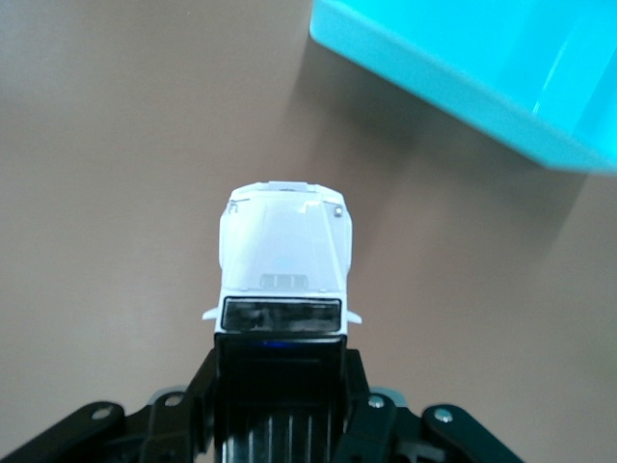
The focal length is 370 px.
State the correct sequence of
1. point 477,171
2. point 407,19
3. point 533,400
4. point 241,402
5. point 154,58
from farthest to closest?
1. point 533,400
2. point 477,171
3. point 407,19
4. point 154,58
5. point 241,402

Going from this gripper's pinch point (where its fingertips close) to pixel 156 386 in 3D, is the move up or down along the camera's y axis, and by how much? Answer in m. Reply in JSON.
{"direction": "down", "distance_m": 0.098}

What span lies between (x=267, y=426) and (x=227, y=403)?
16 millimetres

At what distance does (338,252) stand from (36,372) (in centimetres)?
38.0

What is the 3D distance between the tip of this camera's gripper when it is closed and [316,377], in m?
0.041

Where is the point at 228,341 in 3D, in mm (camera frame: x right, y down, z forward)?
(-27, 36, 124)

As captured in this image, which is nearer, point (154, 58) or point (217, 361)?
point (217, 361)

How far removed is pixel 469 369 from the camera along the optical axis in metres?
0.431

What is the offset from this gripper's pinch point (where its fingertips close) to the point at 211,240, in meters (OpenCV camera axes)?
(-0.087, -0.052, 0.202)

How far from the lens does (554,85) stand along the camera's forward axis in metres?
0.392

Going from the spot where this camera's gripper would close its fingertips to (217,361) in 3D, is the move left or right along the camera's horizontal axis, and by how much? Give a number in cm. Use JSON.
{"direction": "left", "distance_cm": 2.1}

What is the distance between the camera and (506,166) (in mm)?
398

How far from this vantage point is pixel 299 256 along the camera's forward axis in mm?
140

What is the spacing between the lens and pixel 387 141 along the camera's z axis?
0.376 m

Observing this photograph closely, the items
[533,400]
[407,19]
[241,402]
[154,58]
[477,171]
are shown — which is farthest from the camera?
[533,400]

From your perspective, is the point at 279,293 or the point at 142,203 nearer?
the point at 279,293

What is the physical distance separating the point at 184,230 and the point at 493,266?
33.2cm

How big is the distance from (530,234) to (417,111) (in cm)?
19.0

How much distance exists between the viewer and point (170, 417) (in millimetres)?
108

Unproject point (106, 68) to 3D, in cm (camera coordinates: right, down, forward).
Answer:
(-18.2, -14.6, 33.0)

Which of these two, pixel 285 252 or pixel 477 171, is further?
pixel 477 171

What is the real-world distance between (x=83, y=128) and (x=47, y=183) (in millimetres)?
60

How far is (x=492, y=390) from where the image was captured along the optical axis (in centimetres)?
44.0

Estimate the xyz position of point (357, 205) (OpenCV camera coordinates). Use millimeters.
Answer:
(47, -28, 382)

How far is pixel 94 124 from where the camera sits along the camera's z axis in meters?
0.336

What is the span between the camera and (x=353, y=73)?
0.360 meters

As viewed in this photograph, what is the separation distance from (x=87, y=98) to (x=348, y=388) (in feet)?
1.125
